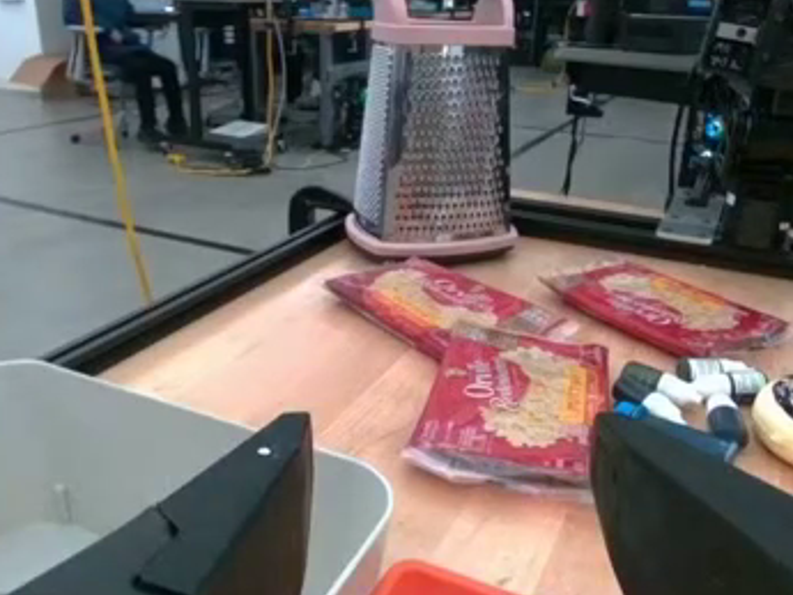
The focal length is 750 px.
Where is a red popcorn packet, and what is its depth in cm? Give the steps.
Pixel: (637, 299)
Edges: (559, 271), (758, 349)
Apparent size = sqrt((758 - 559)^2 + (349 - 271)^2) = 214 px
Actual size: about 16.9 cm
Distance from the camera = focal length * actual size / apparent size = 750 * 16.9 / 214 = 59.2 cm
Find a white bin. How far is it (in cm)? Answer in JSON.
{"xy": [49, 435], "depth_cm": 31.7}
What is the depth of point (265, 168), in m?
4.393
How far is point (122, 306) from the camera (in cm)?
260.2
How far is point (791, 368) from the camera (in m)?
0.503
